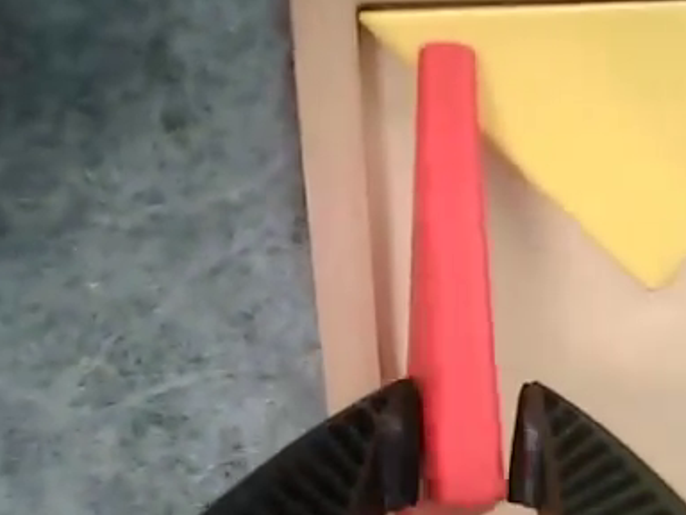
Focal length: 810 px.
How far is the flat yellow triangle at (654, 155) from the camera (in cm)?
14.3
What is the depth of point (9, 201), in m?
0.137
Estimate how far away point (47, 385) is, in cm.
14.7
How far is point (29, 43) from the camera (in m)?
0.131
